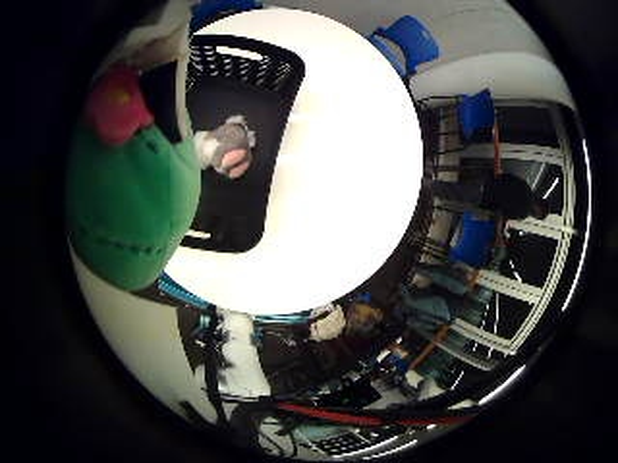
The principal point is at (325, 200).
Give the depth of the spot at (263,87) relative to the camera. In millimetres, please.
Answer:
276 mm
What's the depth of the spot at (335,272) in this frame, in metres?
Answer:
0.446 m
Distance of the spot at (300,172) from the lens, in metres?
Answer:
0.358 m
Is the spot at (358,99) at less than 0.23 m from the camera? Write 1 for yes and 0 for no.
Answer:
0
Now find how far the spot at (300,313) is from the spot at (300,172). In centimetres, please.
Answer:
56.0 cm
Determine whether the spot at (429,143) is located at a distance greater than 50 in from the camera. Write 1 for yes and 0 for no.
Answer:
1
